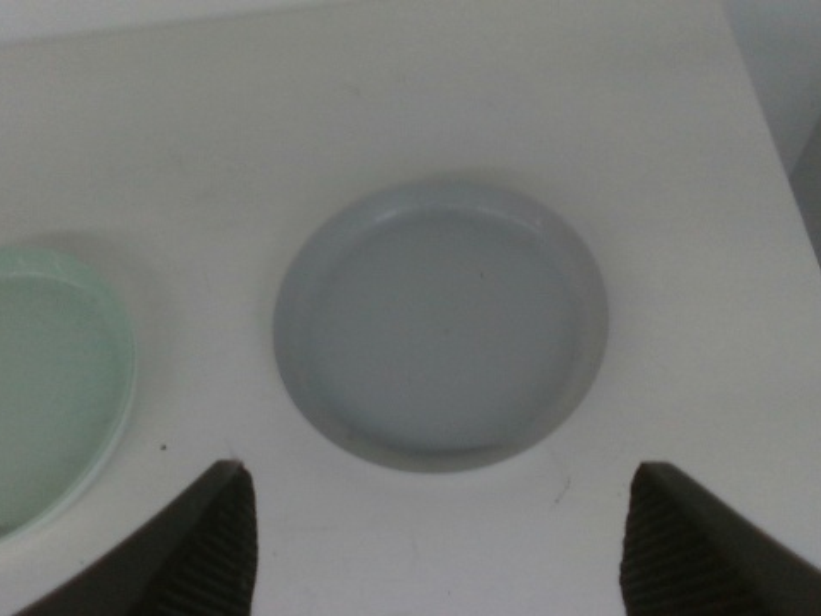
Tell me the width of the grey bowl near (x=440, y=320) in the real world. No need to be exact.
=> ~18 cm
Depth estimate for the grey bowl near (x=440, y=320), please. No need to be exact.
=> ~44 cm
